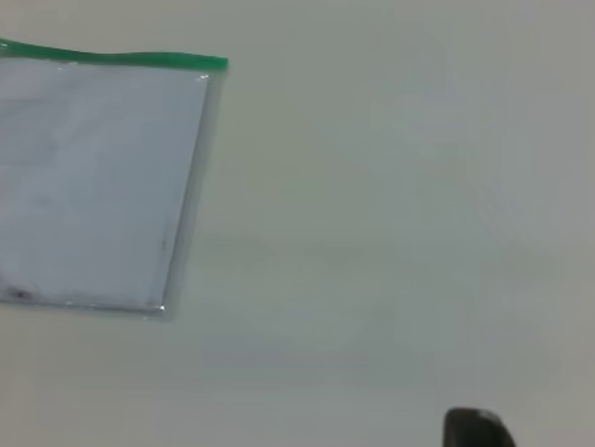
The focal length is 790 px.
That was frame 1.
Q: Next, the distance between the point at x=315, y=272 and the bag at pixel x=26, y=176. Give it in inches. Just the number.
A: 8.8
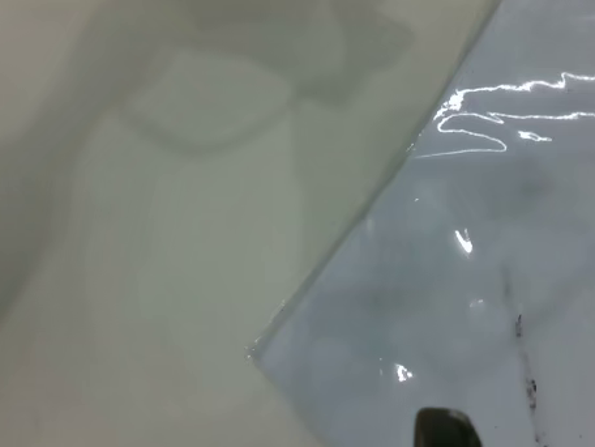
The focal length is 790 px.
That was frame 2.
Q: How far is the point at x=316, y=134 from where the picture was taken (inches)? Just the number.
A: 15.4
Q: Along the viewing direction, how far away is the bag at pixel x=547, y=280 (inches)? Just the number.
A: 12.1
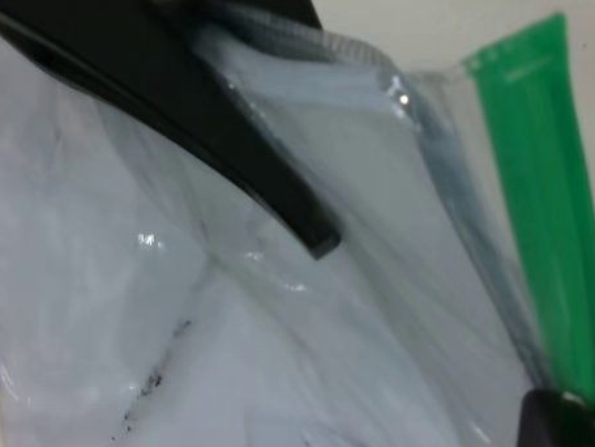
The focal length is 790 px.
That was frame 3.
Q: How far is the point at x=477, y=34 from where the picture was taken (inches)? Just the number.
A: 15.4
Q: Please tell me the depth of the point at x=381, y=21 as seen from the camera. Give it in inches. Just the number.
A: 16.7
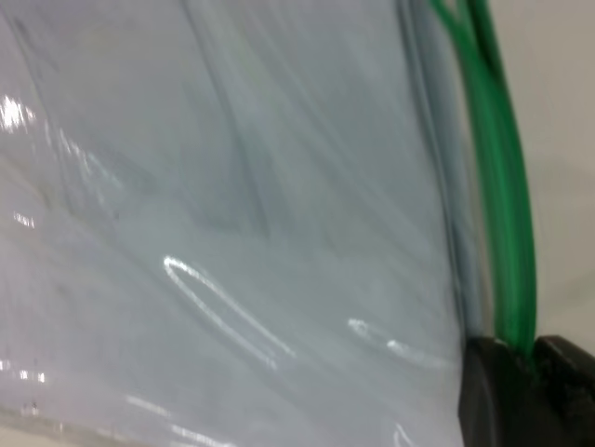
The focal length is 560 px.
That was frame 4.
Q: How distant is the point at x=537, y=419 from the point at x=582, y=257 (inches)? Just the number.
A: 4.0
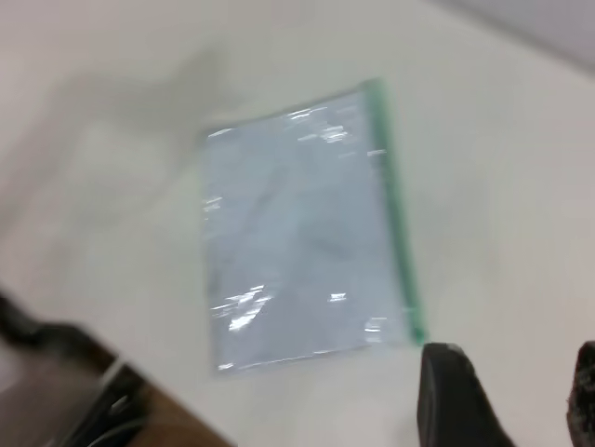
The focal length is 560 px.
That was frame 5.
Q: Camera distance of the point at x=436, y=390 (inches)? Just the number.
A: 4.0
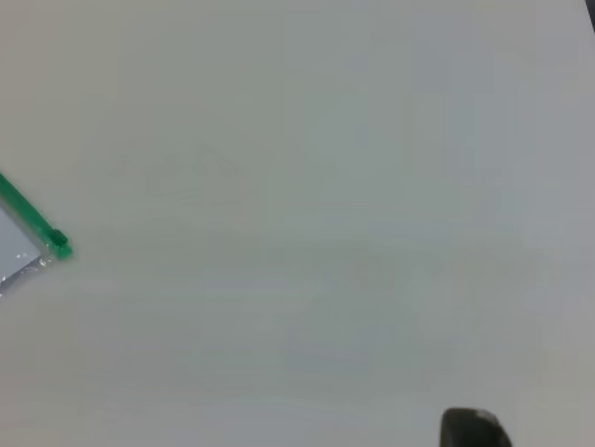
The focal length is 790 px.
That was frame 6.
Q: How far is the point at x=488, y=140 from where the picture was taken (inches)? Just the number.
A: 24.2
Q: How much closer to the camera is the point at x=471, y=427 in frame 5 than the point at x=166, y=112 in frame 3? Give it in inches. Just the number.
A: 1.7
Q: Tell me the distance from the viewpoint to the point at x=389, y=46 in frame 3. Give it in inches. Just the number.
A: 16.2
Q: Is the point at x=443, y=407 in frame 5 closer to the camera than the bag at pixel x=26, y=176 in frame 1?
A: Yes
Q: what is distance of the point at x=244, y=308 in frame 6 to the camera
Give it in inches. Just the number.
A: 20.7
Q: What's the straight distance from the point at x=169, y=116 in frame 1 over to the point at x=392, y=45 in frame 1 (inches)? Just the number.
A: 7.6
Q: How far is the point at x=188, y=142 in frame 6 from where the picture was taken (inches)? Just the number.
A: 23.6
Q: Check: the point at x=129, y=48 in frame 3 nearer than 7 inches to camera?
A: Yes
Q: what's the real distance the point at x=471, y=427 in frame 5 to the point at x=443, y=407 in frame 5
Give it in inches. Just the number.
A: 0.3
